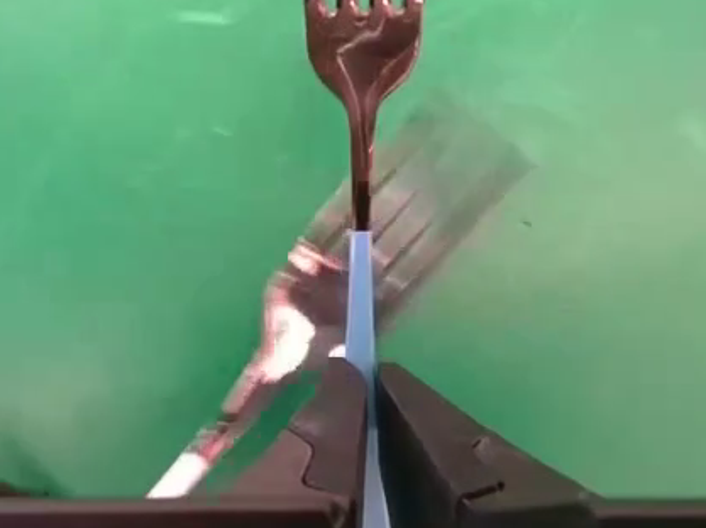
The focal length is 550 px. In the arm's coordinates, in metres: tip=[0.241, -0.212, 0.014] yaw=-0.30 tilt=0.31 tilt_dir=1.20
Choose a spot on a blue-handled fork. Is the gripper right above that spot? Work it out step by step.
Blue-handled fork: pixel (363, 80)
Spot straight below the gripper: (360, 363)
Offset right in the picture ≈ -0.001 m
Offset up in the picture ≈ 0.057 m
Picture right, in the arm's axes = (cos(yaw), sin(yaw)) = (cos(-0.30), sin(-0.30)) = (0.955, -0.296)
Picture up, in the arm's axes = (-sin(yaw), cos(yaw)) = (0.296, 0.955)
Move = offset right × picture right + offset up × picture up = -0.001 × (0.955, -0.296) + 0.057 × (0.296, 0.955) = (0.016, 0.055) m
Goal = tip + move = (0.241, -0.212) + (0.016, 0.055) = (0.257, -0.157) m
Length of the move = √(0.016² + 0.055²) = 0.057 m
Lined up (within 0.02 m)? 0.057 ≥ 0.02, so no
